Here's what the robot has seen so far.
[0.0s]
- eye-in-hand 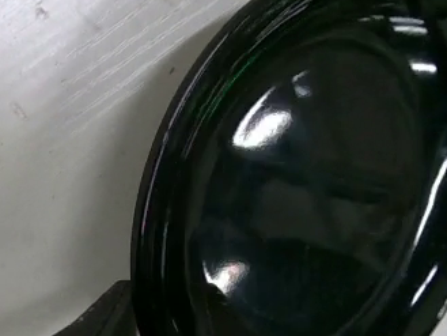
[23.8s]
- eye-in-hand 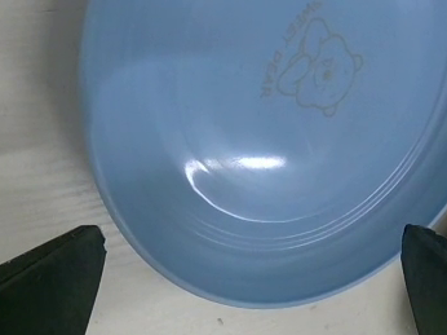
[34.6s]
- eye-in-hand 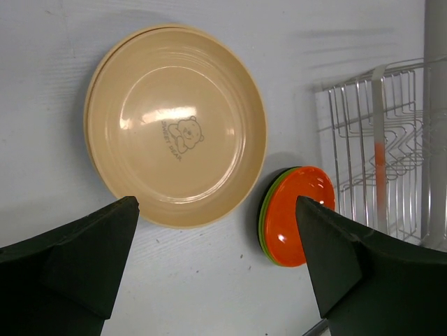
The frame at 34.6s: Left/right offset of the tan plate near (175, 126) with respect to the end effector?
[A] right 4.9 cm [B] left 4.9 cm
B
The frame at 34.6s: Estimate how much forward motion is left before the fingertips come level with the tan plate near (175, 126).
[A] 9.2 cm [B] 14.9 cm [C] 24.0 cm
B
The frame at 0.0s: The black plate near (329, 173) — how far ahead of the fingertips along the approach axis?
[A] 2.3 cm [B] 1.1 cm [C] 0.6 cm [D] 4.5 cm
D
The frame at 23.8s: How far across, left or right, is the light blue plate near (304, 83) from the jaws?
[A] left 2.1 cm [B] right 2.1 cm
B
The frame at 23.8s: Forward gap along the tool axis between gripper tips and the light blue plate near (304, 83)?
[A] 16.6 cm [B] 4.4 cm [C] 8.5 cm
C
